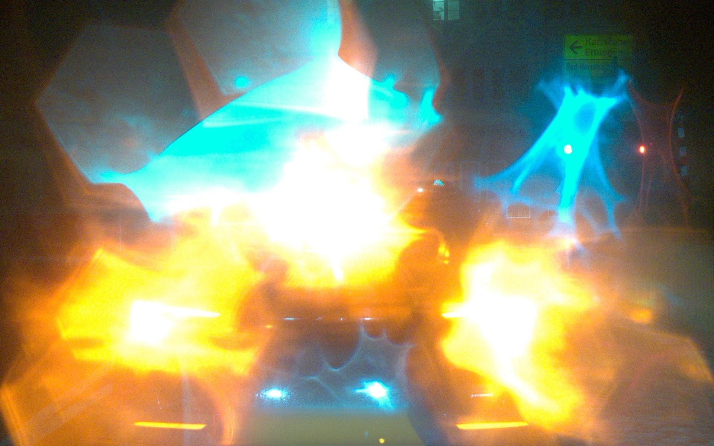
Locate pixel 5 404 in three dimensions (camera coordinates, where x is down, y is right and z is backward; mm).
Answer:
(1401, -2648, -9656)

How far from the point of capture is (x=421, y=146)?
49.2 metres

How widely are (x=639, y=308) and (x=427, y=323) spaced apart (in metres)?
11.7

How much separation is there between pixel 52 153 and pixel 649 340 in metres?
40.9

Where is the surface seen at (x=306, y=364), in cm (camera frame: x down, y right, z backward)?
(53, -18, -469)

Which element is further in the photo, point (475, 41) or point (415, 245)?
point (475, 41)

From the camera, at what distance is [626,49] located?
26165 millimetres

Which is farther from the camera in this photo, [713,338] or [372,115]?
[372,115]

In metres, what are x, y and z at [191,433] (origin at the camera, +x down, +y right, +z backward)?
(0.79, -0.60, -4.70)

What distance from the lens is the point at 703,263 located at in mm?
12434

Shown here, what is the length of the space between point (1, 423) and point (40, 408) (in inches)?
27.9

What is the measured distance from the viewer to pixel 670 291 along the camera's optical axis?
45.7ft

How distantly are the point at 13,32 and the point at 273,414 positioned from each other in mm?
66472

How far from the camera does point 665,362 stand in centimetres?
1099

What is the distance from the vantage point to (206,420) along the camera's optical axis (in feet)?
15.5

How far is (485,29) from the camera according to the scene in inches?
1920

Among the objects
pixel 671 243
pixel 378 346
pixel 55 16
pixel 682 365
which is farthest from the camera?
pixel 55 16

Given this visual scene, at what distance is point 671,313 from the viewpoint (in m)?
13.9

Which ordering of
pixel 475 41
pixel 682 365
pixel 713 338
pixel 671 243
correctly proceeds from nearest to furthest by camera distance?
pixel 682 365 → pixel 713 338 → pixel 671 243 → pixel 475 41

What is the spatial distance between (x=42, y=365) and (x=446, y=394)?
26.9ft

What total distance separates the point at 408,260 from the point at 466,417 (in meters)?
0.62

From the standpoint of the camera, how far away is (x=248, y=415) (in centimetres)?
472

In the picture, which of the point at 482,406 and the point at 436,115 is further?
the point at 436,115
